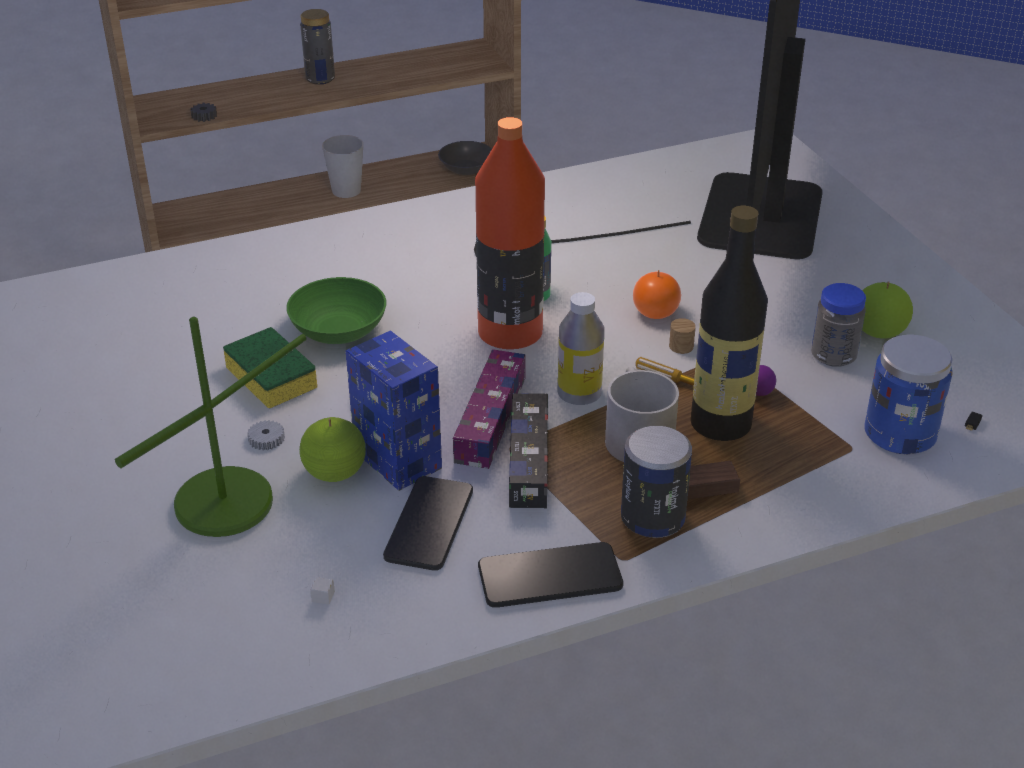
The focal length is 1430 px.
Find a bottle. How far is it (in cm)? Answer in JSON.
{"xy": [510, 242], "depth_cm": 180.4}
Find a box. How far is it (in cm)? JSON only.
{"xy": [395, 408], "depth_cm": 160.8}
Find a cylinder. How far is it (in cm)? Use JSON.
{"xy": [682, 336], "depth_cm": 188.1}
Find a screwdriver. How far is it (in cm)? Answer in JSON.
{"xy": [663, 369], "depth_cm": 184.3}
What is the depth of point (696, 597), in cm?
156.6
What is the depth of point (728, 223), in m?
2.14
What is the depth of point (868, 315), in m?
1.89
